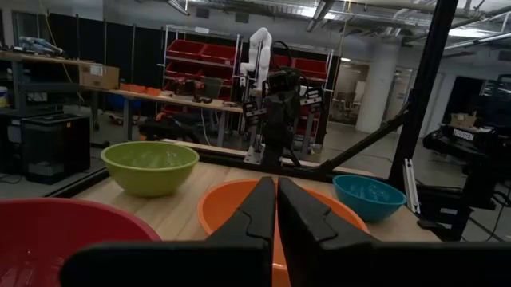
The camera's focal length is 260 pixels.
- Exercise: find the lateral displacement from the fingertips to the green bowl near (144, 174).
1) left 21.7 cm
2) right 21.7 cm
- 1)
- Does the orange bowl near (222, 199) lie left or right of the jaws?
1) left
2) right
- 1)
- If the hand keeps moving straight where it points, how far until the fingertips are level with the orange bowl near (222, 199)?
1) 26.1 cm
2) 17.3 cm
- 1)
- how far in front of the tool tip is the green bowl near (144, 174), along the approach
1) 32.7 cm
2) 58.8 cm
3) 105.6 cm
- 1)
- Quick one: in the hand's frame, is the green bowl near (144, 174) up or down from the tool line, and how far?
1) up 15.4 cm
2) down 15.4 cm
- 2)
